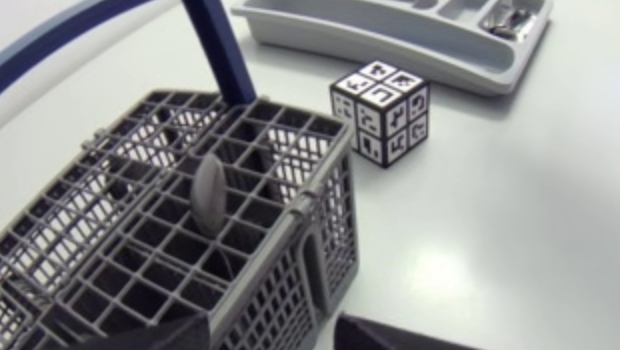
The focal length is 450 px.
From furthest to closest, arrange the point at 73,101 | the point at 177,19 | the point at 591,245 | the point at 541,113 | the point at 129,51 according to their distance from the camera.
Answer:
the point at 177,19 → the point at 129,51 → the point at 73,101 → the point at 541,113 → the point at 591,245

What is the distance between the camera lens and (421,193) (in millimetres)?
353

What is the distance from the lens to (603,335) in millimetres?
239

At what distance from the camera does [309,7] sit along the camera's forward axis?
1.903 feet

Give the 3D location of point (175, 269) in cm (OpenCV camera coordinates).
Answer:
(-5.4, 3.8, 17.4)

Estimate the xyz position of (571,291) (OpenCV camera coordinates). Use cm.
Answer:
(18.1, 7.5, 26.7)

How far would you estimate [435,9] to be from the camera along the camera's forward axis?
1.647 ft

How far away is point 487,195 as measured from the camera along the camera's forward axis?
341 mm

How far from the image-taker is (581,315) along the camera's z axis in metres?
0.253

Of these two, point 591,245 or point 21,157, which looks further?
point 21,157

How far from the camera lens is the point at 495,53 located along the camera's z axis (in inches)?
18.12

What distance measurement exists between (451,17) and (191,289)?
1.622 ft

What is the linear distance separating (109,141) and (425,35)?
38.5 centimetres

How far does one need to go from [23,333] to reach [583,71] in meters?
0.573

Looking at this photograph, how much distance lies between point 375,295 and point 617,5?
686 mm

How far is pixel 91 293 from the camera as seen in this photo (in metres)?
0.169

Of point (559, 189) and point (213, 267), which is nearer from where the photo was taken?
point (213, 267)

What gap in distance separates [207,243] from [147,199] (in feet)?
0.141

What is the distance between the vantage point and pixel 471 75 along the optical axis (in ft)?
1.349

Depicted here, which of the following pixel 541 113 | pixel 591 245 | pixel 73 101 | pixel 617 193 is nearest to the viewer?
pixel 591 245

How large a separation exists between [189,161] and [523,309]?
0.740 feet

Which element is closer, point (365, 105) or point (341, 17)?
point (365, 105)

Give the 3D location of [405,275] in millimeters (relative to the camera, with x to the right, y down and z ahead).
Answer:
(65, 67, 299)
